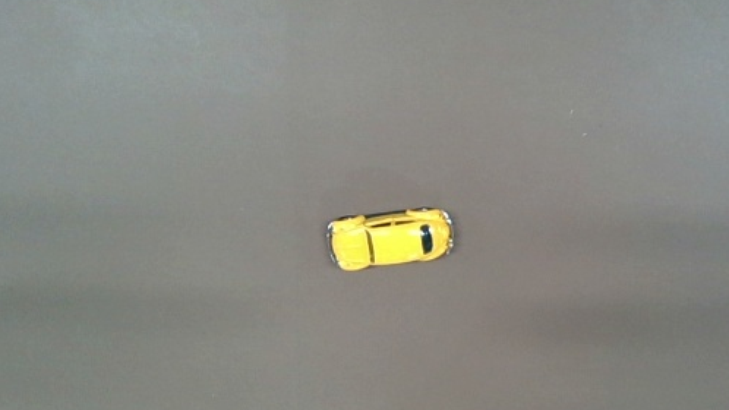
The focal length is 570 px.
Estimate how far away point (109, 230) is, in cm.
52.1
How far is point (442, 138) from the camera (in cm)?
50.4
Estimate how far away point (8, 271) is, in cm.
53.0
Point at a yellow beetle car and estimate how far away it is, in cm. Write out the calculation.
Position in the image: (404, 235)
Opposite edges: (328, 246), (453, 232)
Size in the image = √((453 - 328)² + (246 - 232)²) = 126 px
Actual size ≈ 11.2 cm
Distance from the camera = focal length × actual size / size in the image = 570 × 11.2 / 126 = 50.7 cm
